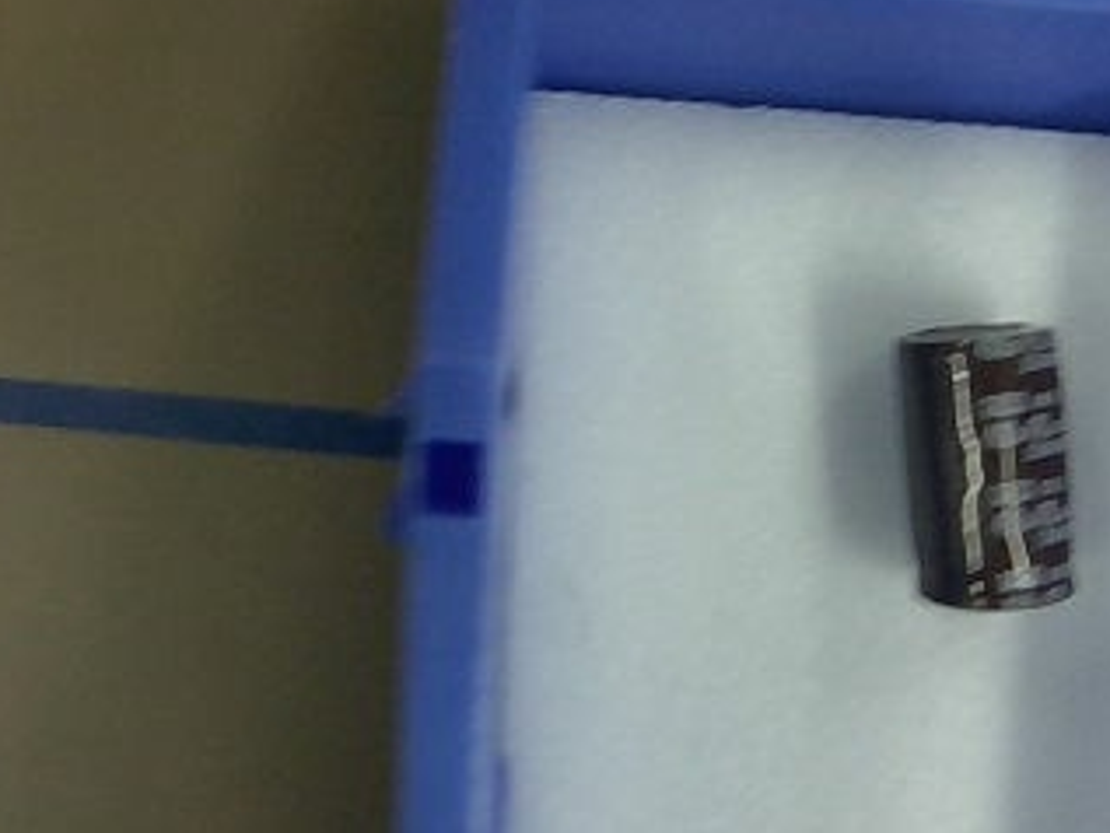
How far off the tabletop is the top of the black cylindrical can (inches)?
Roughly 1.3in

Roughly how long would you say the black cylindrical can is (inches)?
Roughly 2.1in

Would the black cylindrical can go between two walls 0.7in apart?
No

